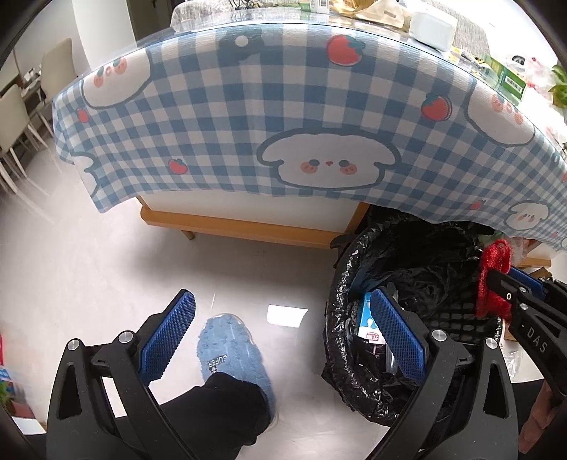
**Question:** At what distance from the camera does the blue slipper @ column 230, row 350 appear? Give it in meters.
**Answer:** 0.380 m

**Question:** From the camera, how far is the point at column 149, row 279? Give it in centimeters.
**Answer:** 48.6 cm

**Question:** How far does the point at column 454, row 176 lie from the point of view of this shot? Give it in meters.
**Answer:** 0.160 m

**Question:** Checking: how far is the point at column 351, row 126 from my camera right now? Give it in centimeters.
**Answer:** 14.8 cm

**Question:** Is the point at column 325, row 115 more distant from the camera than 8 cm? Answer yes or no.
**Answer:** yes

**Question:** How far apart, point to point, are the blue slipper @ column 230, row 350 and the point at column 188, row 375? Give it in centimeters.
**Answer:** 14.6 cm

